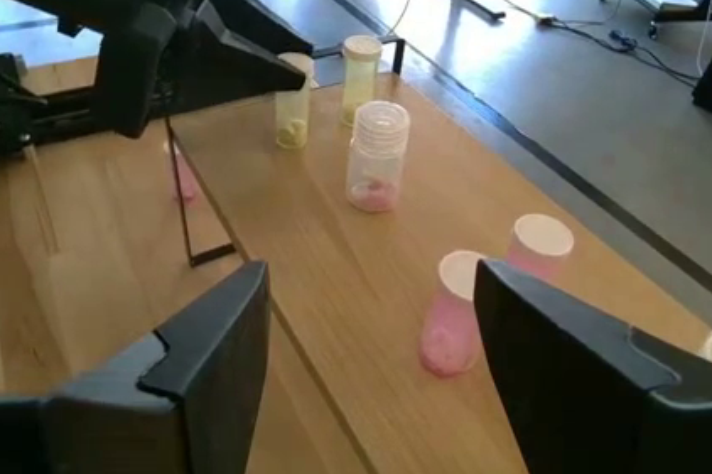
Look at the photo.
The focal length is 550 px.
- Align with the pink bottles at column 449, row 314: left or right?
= right
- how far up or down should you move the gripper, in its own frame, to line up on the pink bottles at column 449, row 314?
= Down 7.4 cm.
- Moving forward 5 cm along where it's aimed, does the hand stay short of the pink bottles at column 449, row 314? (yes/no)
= Yes.
